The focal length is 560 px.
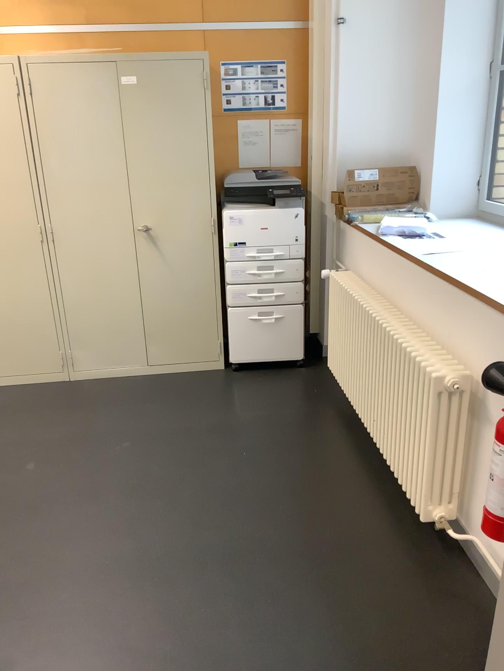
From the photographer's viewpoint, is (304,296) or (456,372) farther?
(304,296)

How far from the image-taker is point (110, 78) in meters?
3.05

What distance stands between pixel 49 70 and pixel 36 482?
213 centimetres

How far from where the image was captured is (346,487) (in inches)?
96.3

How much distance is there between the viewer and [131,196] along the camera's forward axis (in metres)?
3.27

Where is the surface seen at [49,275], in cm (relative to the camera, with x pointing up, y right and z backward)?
(32, -121, -338)

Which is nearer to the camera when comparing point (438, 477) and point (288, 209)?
point (438, 477)

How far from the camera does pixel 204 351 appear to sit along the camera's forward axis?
367 centimetres

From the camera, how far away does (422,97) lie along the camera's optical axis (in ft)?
10.6

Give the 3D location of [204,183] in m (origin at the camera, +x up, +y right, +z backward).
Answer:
(0.86, -0.27, -3.32)

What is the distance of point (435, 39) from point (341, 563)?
271 centimetres

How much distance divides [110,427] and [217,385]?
750 mm

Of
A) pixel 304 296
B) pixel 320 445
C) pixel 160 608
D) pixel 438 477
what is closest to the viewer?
pixel 160 608

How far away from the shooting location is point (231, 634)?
175 centimetres

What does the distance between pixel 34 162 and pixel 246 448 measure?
1975mm

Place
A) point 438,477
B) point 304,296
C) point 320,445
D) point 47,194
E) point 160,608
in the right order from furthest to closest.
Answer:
point 304,296 → point 47,194 → point 320,445 → point 438,477 → point 160,608

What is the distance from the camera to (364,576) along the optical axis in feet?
6.41

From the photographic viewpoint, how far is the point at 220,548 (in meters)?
2.12

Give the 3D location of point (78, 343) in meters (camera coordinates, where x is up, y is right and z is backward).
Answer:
(-0.10, -1.09, -3.55)

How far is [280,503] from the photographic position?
93.0 inches

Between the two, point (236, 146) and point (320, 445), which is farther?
point (236, 146)

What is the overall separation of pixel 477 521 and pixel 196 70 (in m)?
2.63

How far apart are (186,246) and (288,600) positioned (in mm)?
2151
